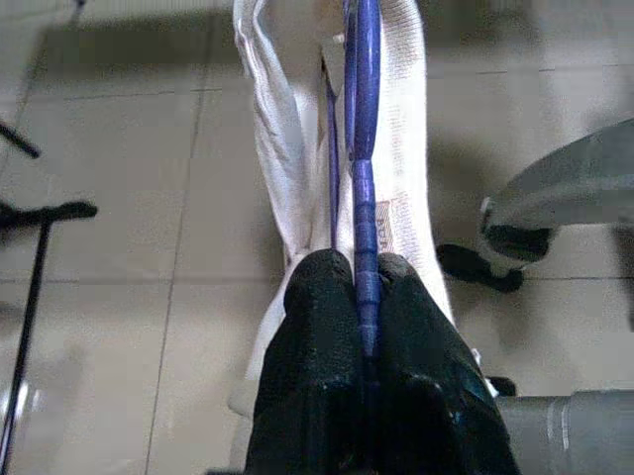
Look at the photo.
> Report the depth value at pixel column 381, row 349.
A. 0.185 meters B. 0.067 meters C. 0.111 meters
B.
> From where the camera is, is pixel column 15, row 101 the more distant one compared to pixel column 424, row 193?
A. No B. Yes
B.
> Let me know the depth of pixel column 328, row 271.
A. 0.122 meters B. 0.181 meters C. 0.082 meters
C.
